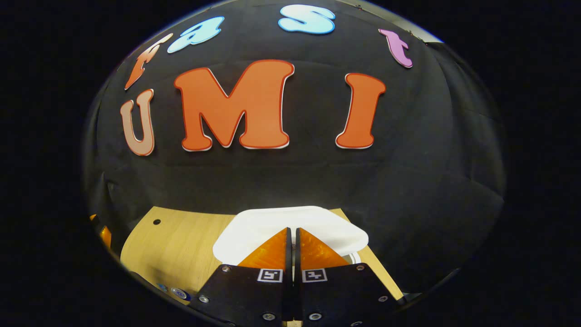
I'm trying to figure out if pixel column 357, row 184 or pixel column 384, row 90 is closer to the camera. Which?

pixel column 384, row 90

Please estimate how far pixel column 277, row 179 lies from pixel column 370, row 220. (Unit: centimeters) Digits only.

52.2

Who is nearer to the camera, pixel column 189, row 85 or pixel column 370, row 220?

pixel column 189, row 85

